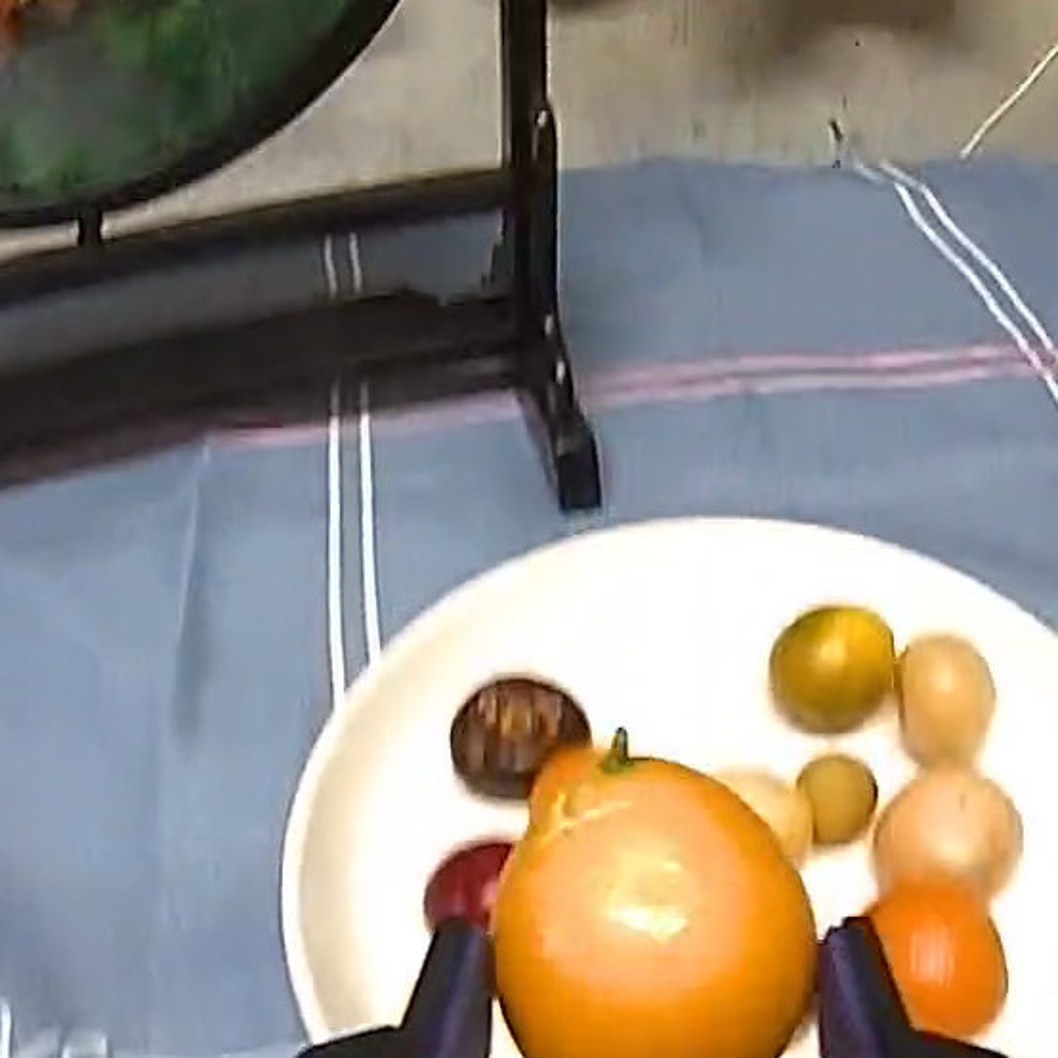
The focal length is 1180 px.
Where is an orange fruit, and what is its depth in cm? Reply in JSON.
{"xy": [654, 938], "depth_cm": 11.0}
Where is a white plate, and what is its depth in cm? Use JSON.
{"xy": [654, 619], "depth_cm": 38.4}
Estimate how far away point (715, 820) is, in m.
0.118
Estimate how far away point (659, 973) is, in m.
0.109
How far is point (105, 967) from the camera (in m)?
0.306
